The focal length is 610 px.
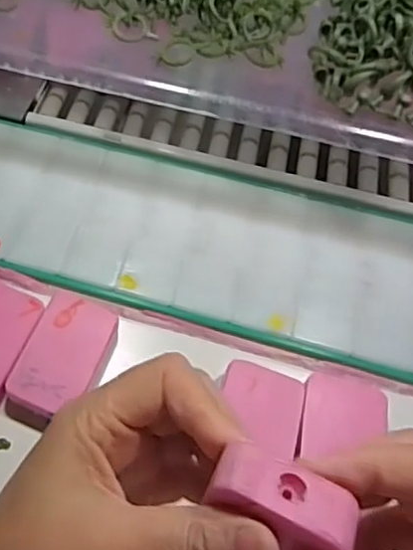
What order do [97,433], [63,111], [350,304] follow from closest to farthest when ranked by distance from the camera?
1. [97,433]
2. [350,304]
3. [63,111]

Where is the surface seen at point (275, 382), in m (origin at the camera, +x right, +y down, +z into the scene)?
(0.037, 0.059, 0.367)

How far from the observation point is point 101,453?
0.743 feet

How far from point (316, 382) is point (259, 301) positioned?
0.200ft

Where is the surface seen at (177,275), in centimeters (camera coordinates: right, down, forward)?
(-2.1, -0.2, 40.3)

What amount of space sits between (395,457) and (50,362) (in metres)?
0.204

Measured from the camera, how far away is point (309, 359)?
15.69 inches

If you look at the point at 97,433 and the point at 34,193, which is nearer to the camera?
the point at 97,433

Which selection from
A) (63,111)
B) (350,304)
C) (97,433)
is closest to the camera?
(97,433)

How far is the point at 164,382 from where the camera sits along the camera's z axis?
0.231 meters

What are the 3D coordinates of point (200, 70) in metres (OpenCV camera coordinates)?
(-0.004, -0.130, 0.369)

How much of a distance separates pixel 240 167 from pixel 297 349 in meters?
0.144

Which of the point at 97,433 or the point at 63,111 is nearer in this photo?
the point at 97,433

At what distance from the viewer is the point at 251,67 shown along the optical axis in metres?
0.373

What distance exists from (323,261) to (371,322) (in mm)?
49

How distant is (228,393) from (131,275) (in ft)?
0.322

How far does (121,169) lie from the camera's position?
1.430ft

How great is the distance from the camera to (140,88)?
36.3 cm

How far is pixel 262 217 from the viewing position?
0.430 m

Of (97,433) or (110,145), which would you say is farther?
(110,145)

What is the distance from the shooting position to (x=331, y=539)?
0.659 ft

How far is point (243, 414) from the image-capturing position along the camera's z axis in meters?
0.353
